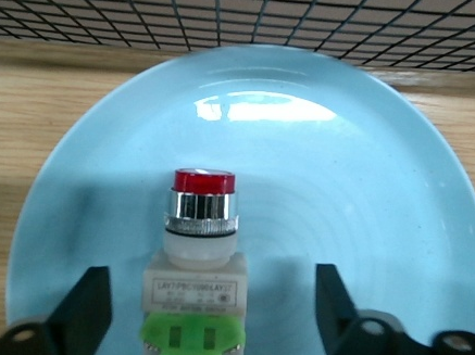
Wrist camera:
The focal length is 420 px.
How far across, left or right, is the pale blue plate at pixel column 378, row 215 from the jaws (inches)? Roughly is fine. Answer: Right 3 in
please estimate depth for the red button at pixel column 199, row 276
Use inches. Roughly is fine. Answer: 6 in
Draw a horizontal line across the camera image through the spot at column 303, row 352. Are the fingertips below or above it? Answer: Above
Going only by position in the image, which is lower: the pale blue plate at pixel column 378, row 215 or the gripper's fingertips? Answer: The gripper's fingertips
